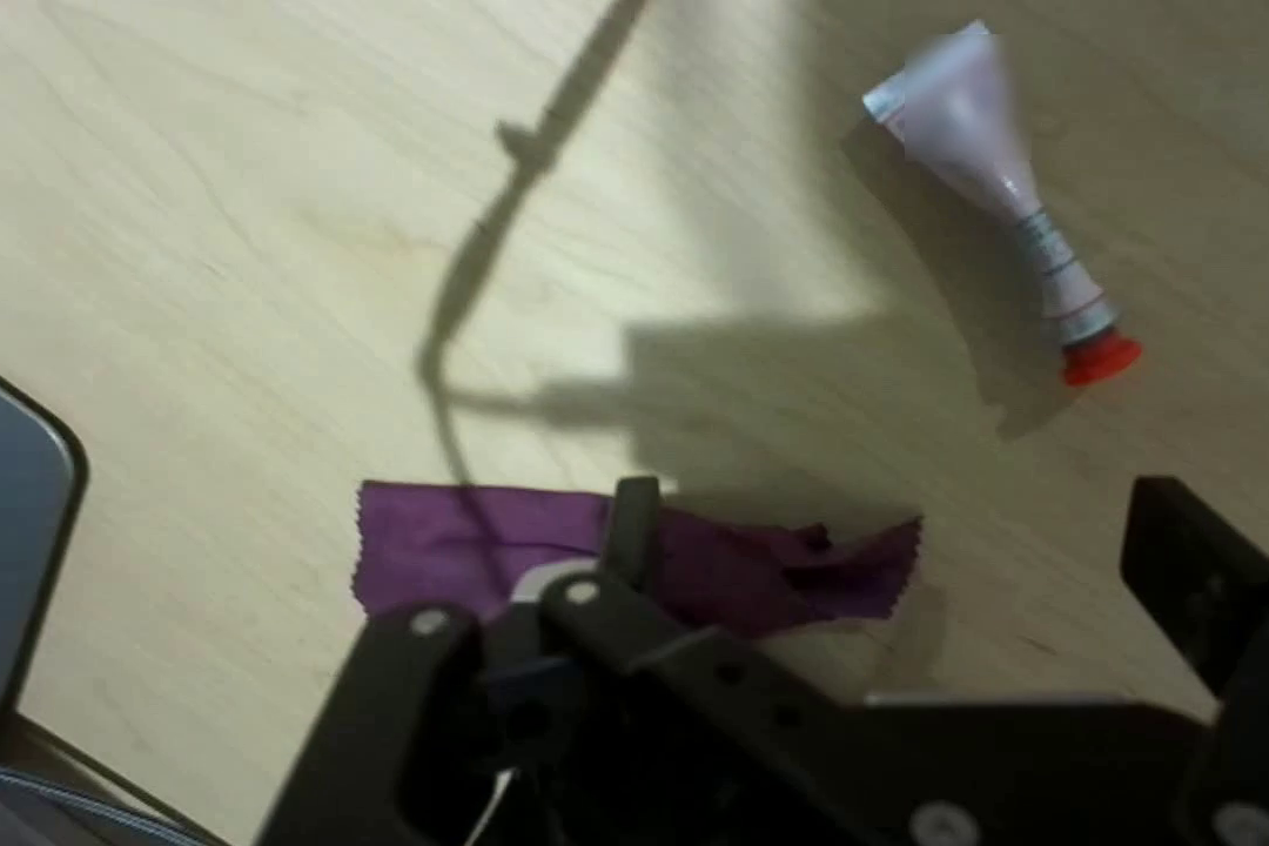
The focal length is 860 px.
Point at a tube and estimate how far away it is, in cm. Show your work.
Position in the image: (1006, 187)
Edges: (918, 56), (1138, 356)
Size in the image = sqrt((1138 - 918)^2 + (356 - 56)^2) = 372 px
Physical size ≈ 8.1 cm
Depth = focal length * physical size / size in the image = 860 * 8.1 / 372 = 18.7 cm
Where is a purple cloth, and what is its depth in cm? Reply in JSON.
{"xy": [733, 577], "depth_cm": 23.3}
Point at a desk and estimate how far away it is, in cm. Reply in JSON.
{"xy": [273, 294], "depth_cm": 25.7}
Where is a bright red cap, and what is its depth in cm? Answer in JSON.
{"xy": [1100, 357], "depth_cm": 19.1}
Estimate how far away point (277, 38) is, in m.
0.228
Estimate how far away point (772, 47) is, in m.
0.196
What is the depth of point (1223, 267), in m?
0.190
